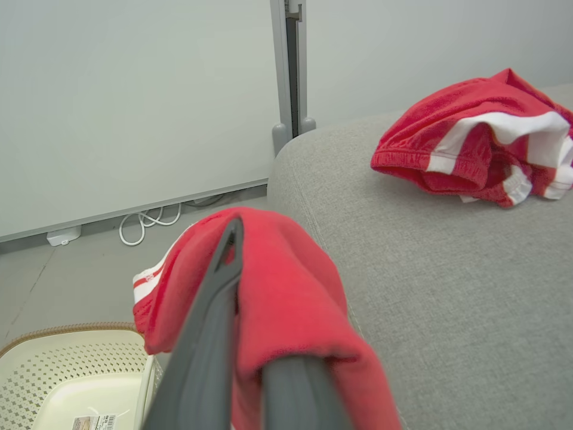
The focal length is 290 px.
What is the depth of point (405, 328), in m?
0.215
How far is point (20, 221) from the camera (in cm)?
83.8
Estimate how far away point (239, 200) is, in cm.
93.4
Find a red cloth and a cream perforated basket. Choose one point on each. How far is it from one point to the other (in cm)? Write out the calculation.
Red cloth: pixel (487, 142), depth ~ 23.2 cm
Cream perforated basket: pixel (73, 372), depth ~ 54.5 cm
Difference in the image plane ~ 64.4 cm
Depth difference = 54.5 - 23.2 = 31.3 cm
Total distance = sqrt(difference in the image plane**2 + depth difference**2) = sqrt(64.4**2 + 31.3**2) = 71.6 cm
